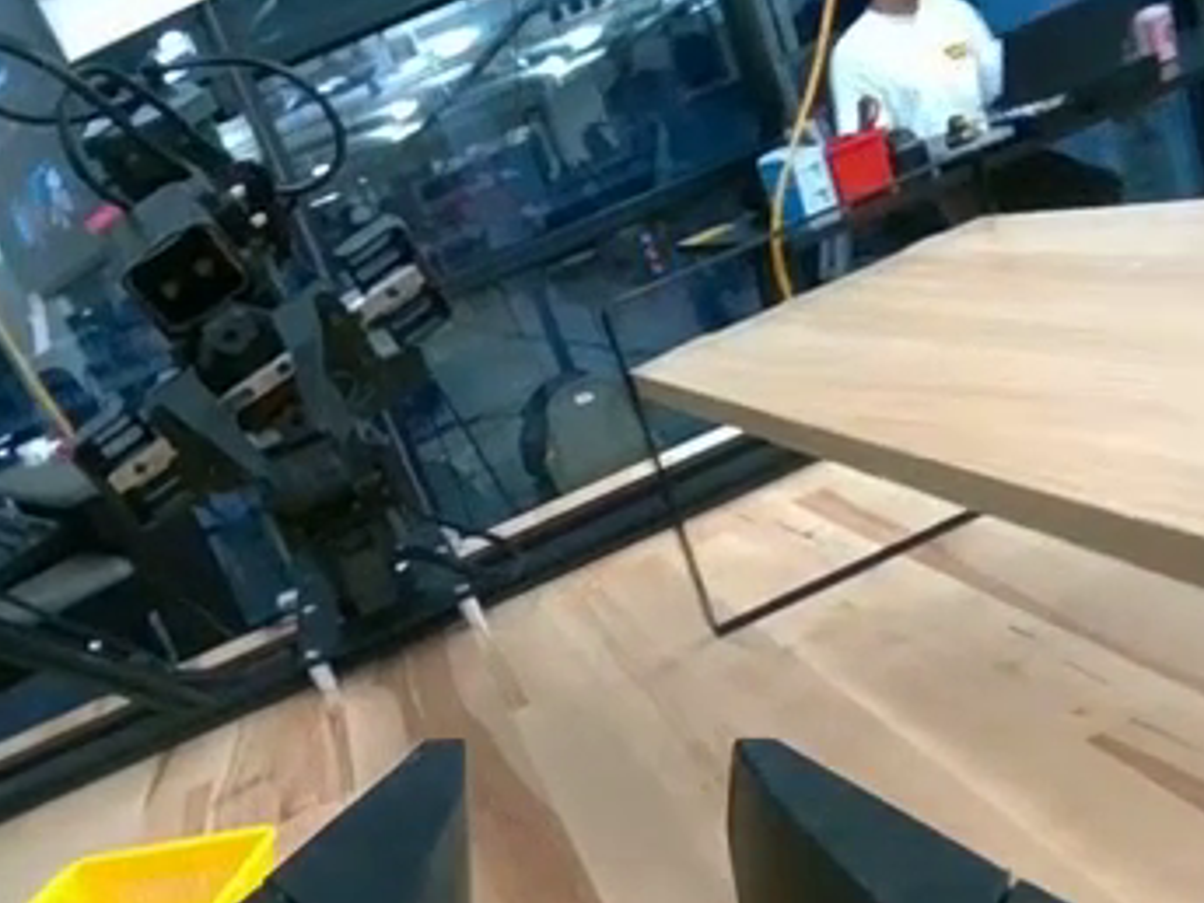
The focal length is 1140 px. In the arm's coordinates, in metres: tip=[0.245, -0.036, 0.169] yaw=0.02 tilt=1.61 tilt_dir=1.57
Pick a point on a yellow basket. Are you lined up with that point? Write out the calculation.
Yellow basket: at (145, 897)
Where the gripper would land if lowered vertically: below the image
Offset right in the image: about -0.237 m
Offset up in the image: about 0.317 m
Image right, in the arm's axes = (cos(yaw), sin(yaw)) = (cos(0.02), sin(0.02)) = (1.000, 0.020)
Image up, in the arm's axes = (-sin(yaw), cos(yaw)) = (-0.020, 1.000)
Move = offset right * image right + offset up * image up = -0.237 * (1.000, 0.020) + 0.317 * (-0.020, 1.000) = (-0.243, 0.312) m
Goal = tip + move = (0.245, -0.036) + (-0.243, 0.312) = (0.002, 0.276) m
Length of the move = sqrt((-0.243)^2 + 0.312^2) = 0.395 m
Lined up (within 0.02 m)? 0.395 >= 0.02, so no
